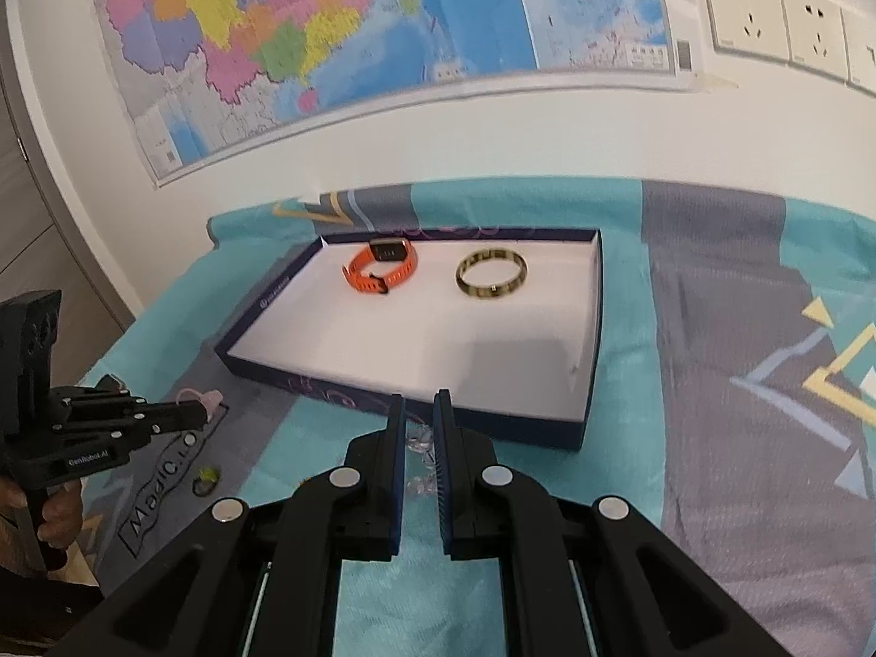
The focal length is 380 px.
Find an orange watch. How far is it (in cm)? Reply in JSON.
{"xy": [399, 251], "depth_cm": 36.8}
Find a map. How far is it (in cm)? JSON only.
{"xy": [252, 13], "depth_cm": 33.3}
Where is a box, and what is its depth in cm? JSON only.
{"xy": [514, 359], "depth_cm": 24.7}
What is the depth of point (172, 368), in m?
0.352
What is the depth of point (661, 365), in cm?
20.6
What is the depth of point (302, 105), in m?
0.413
